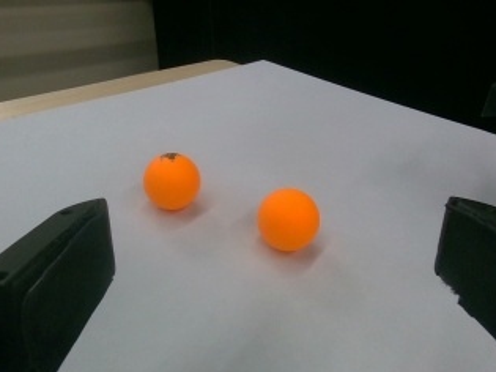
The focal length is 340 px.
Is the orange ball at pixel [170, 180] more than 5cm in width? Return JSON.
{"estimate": false}
